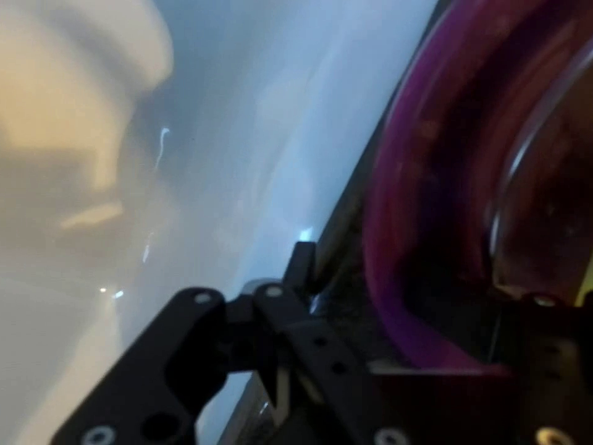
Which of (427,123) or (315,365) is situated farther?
(427,123)

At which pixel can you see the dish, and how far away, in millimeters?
(397, 217), 143 millimeters

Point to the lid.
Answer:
[554,207]

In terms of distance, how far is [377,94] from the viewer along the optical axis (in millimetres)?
157

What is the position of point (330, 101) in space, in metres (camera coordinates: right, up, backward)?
(0.012, 0.044, -0.166)

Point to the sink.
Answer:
(248, 198)

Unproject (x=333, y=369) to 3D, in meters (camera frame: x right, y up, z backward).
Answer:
(0.007, -0.029, -0.088)

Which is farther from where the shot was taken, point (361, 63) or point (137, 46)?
point (137, 46)

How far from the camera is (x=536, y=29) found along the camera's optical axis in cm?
12.5

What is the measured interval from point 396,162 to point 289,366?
6.8cm

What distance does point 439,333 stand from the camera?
137 mm

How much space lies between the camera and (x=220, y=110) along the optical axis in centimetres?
31.5

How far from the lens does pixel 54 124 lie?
327 mm

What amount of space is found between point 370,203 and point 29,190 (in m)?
0.307

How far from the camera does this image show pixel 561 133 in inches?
5.35

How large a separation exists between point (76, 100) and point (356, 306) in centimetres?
26.3

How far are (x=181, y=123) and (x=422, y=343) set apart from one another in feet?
0.814

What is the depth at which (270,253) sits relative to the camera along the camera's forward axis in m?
0.194

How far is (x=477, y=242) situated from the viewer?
0.487 ft

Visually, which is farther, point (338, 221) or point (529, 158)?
point (338, 221)
